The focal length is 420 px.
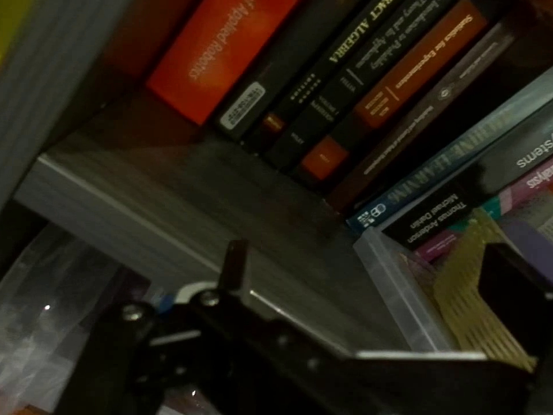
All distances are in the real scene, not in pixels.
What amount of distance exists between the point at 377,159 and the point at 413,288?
13.3cm

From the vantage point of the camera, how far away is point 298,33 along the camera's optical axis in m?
0.323

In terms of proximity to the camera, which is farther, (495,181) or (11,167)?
(495,181)

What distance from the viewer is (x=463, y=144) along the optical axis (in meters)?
0.362

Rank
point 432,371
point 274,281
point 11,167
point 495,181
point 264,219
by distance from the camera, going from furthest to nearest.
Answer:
point 495,181, point 264,219, point 274,281, point 11,167, point 432,371

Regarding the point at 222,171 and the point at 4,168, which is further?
the point at 222,171

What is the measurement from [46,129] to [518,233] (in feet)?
0.962

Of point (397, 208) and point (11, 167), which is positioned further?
point (397, 208)

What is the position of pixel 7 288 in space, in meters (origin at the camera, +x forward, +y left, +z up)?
(0.271, 0.169, -0.051)

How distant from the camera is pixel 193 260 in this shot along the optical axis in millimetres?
197

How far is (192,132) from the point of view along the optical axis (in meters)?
0.312

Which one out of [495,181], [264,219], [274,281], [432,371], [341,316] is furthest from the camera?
[495,181]

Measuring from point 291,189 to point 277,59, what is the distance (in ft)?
0.356

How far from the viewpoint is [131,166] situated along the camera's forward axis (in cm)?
21.6

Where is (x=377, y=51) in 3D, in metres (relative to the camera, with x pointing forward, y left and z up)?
(0.338, -0.081, 0.126)

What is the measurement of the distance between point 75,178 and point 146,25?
79 mm

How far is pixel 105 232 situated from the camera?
189 mm

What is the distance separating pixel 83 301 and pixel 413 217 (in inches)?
11.12

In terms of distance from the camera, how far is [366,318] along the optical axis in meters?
0.272

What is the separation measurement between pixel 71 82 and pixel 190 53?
6.17 inches

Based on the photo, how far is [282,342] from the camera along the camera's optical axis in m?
0.089

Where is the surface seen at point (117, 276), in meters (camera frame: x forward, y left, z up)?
(0.341, 0.126, -0.055)

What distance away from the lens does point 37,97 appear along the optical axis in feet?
0.524
